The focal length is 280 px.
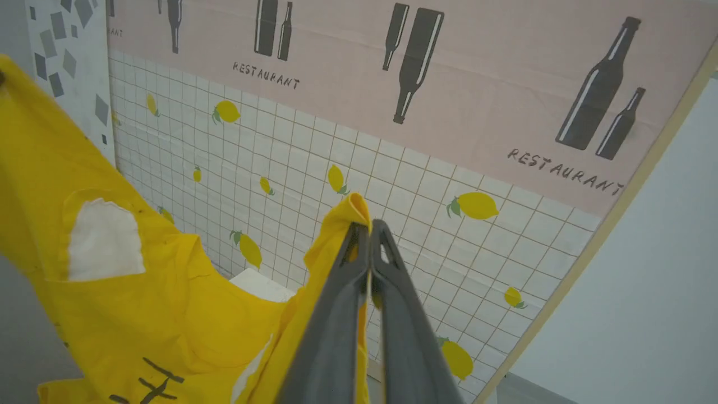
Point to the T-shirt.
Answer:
(168, 303)

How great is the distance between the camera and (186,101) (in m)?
0.693

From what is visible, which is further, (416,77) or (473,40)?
(416,77)

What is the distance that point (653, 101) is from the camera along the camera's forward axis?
0.361 m

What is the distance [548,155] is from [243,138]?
2.030 ft

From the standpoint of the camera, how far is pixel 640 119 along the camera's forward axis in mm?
372

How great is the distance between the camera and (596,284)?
1.997 feet

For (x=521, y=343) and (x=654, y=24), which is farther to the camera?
(x=521, y=343)

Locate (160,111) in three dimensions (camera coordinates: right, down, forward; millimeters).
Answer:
(-541, -243, 743)

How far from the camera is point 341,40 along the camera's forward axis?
503mm

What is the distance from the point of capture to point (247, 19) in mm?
562

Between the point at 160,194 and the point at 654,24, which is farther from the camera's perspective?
the point at 160,194

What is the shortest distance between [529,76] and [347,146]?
326 millimetres

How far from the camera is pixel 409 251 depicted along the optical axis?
0.572 metres

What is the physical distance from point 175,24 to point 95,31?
35.0 centimetres

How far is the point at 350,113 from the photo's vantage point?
21.14 inches

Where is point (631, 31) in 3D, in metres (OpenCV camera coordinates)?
(0.365, -0.227, 0.350)

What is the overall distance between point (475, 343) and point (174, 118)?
0.911 meters
